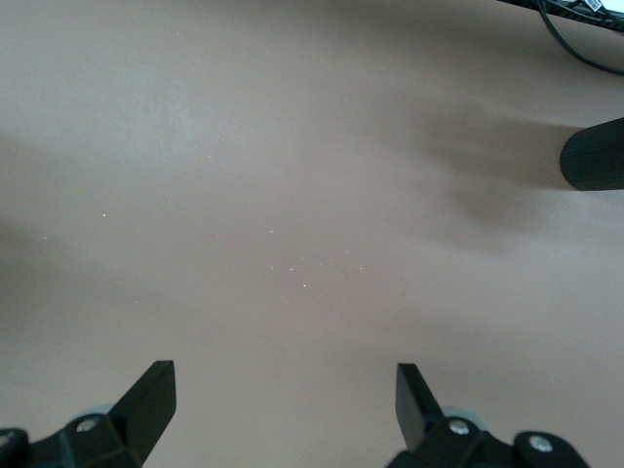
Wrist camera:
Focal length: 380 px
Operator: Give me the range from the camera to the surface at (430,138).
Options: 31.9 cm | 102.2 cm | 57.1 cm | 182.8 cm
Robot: 57.1 cm
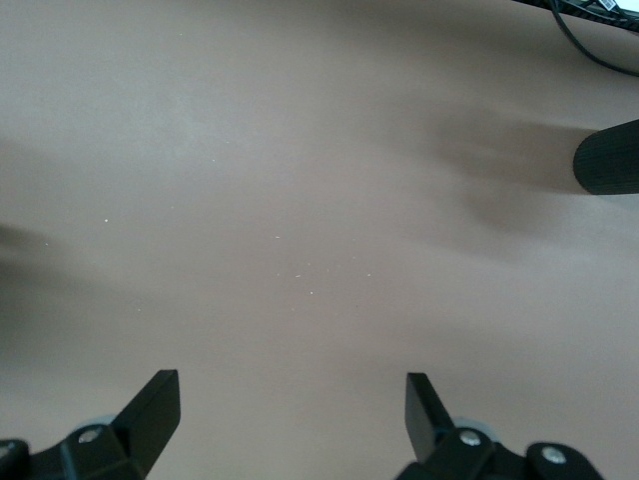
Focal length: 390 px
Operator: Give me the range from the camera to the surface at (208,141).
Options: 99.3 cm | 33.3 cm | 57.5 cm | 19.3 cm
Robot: 57.5 cm
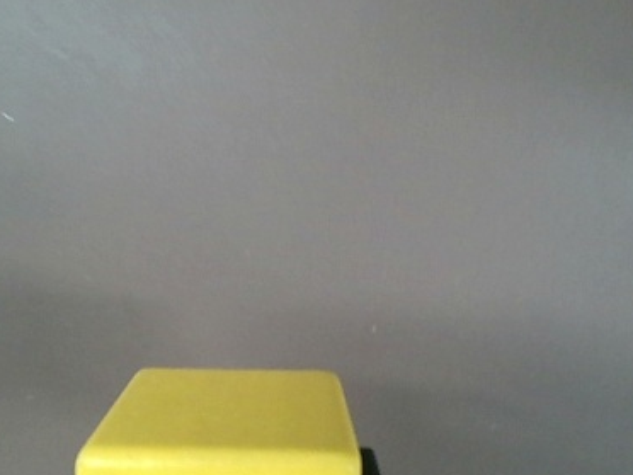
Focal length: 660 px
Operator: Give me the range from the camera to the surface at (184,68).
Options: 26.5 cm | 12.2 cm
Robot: 26.5 cm
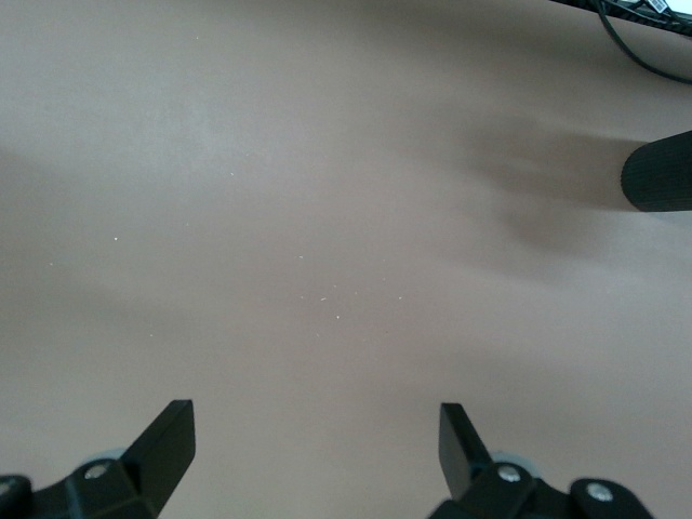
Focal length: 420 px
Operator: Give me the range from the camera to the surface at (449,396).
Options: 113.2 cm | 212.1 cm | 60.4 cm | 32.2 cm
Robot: 60.4 cm
